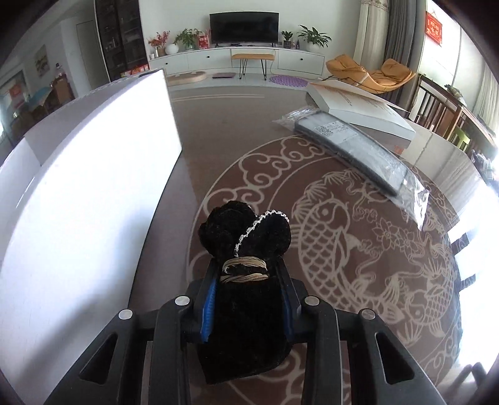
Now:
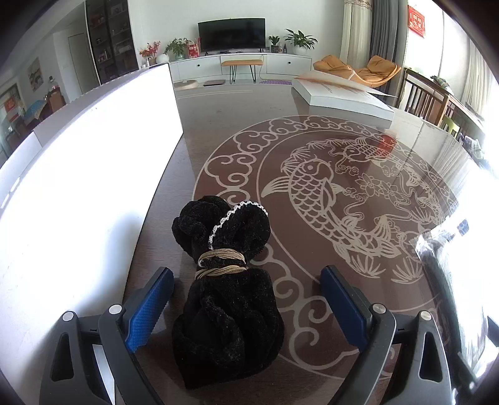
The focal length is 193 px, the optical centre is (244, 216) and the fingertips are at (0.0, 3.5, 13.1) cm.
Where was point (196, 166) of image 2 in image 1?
[195, 202]
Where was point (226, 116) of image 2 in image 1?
[232, 131]
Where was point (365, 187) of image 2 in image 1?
[381, 238]
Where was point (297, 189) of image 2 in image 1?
[309, 243]
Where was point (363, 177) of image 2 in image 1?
[380, 224]
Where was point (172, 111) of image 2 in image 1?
[169, 127]
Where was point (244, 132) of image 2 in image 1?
[252, 156]
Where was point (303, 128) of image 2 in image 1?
[319, 152]
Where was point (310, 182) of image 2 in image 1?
[323, 233]
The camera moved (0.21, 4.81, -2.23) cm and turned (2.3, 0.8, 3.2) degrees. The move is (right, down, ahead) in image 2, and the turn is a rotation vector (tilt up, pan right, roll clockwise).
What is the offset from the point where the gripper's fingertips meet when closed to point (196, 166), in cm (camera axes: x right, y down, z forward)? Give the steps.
In image 1: (195, 202)
Lens distortion: small
Without the rotation = (195, 202) rotated by (-2.3, -0.8, -3.2) degrees = (192, 213)
Disparity in y = 213 - 166 = 47 px
Pixels from centre = 213 - 216 = -3 px
Depth = (focal length * move down - pixels from centre * move ahead) / disparity = (193 * 4.81 - (-3) * (-2.23)) / 47 = (928.33 - 6.69) / 47 = 921.64 / 47 = 19.6 cm
Right of the camera: about -5.1 cm
Down from the camera: about -5.3 cm
From the fingertips = (right, down, depth) - fingertips = (-5.1, -5.3, 19.6) - (0.0, 3.5, 13.1) = (-5.1, -8.8, 6.5) cm
Between the fingers? no
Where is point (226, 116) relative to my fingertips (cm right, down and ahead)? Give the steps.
In image 1: (232, 131)
Lens distortion: too large to triangulate
Estimated depth: about 25.8 cm
Right of the camera: about -2.7 cm
Down from the camera: about -14.8 cm
From the fingertips = (right, down, depth) - fingertips = (-2.7, -14.8, 25.8) - (0.0, 3.5, 13.1) = (-2.7, -18.3, 12.7) cm
Between the fingers? no
